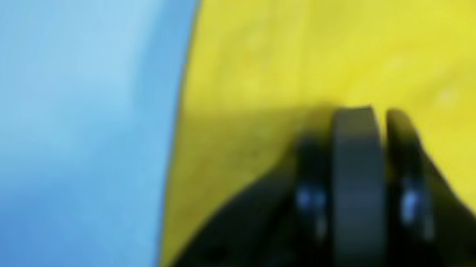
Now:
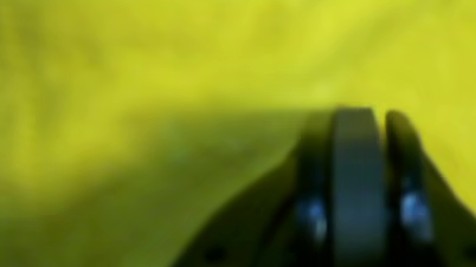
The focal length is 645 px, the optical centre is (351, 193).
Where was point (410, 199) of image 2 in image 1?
on the gripper
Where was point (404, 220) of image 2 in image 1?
on the gripper
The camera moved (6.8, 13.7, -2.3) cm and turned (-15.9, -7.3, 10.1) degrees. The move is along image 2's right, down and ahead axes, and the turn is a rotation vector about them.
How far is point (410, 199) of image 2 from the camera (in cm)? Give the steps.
Match in image 1: it moves with the camera, so can't triangulate
Depth by eye: about 9.3 cm
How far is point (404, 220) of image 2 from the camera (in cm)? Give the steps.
Match in image 1: it moves with the camera, so can't triangulate
Depth by eye: about 9.1 cm
